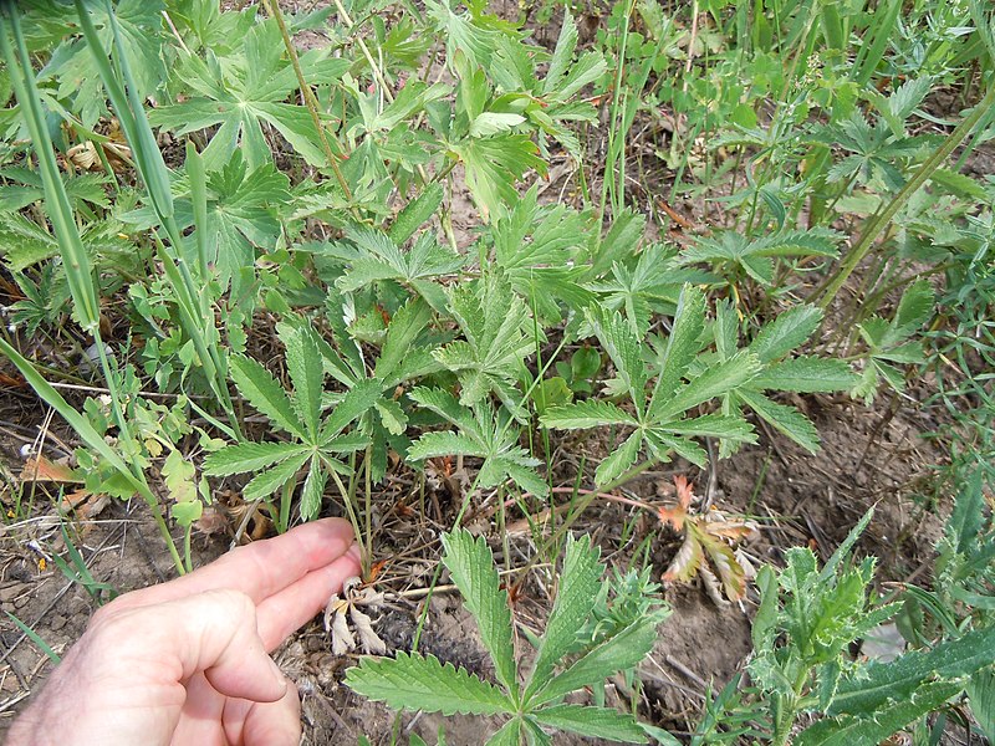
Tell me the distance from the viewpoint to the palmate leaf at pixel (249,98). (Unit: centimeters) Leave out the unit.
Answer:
47.2
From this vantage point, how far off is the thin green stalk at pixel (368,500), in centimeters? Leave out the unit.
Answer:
49.2
